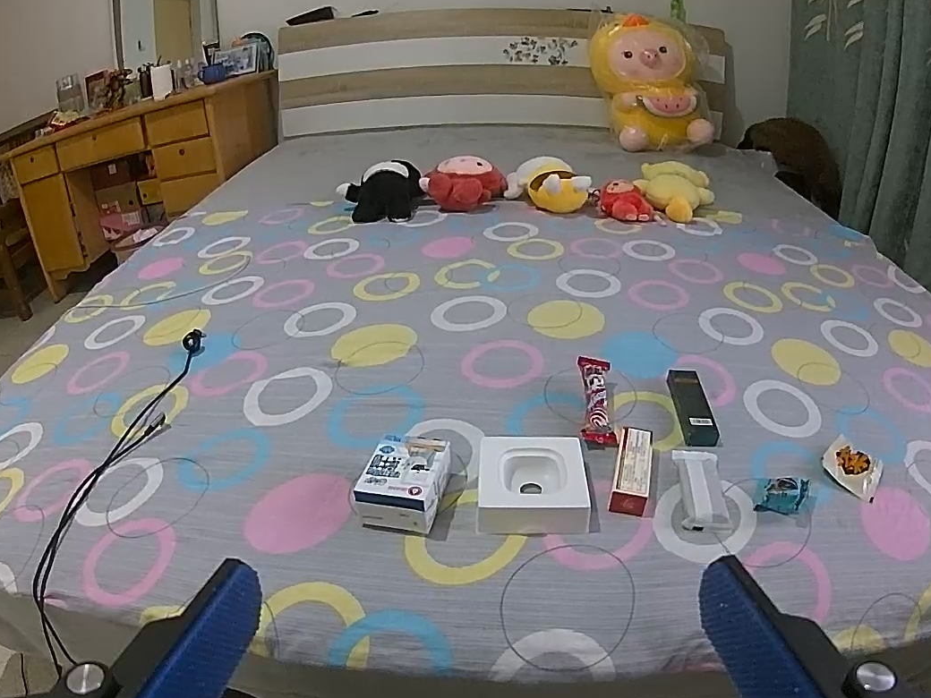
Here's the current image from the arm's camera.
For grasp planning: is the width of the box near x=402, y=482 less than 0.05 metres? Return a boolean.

False

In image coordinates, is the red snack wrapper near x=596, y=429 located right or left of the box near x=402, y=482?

Right.

